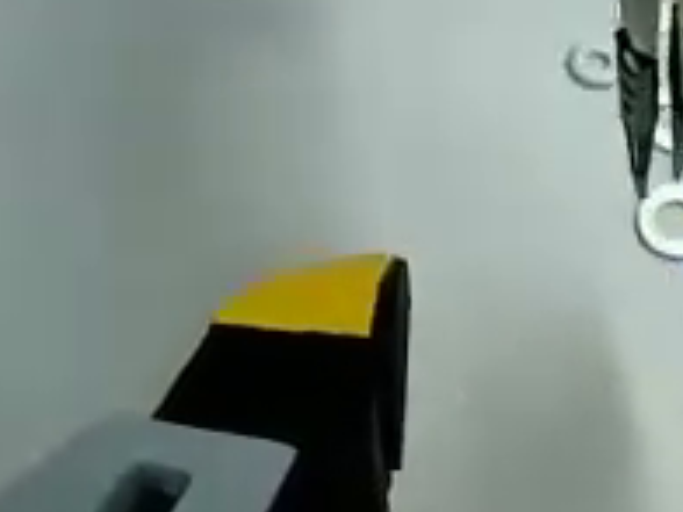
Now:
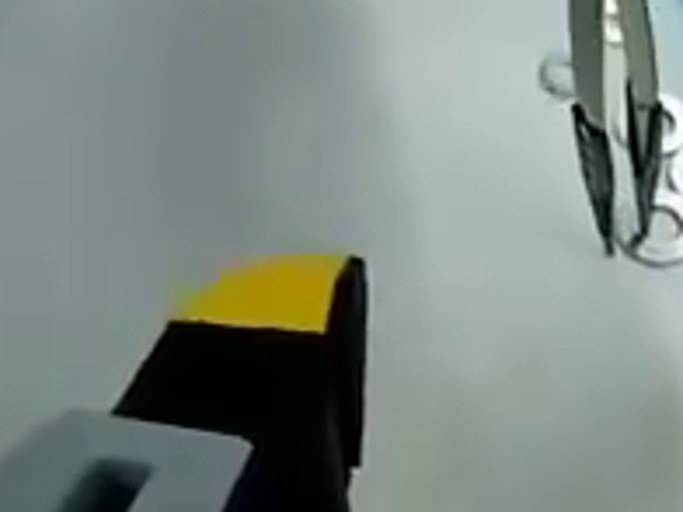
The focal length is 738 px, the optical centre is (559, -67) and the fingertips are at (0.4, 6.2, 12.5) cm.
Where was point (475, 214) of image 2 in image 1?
[486, 208]
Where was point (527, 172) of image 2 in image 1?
[549, 161]
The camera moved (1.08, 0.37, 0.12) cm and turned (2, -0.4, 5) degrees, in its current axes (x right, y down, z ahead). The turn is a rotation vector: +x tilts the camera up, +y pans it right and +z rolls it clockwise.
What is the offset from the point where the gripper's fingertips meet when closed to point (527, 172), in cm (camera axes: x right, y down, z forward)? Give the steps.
In image 1: (549, 161)
Lens distortion: small
Without the rotation = (549, 161) rotated by (-2, 0.4, -5) degrees = (575, 189)
Disparity in x = 575 - 527 = 48 px
Pixels from centre = 575 - 559 = 16 px
Depth = (focal length · move right - pixels from centre · move ahead) / disparity = (738 · 1.08 - 16 · 0.12) / 48 = (797.04 - 1.92) / 48 = 795.12 / 48 = 16.6 cm
Right of the camera ≈ -0.7 cm
Down from the camera ≈ 5.6 cm
From the fingertips = (right, down, depth) - fingertips = (-0.7, 5.6, 16.6) - (0.4, 6.2, 12.5) = (-1.1, -0.6, 4.1) cm
If I closed now, would that point be between the fingertips? no
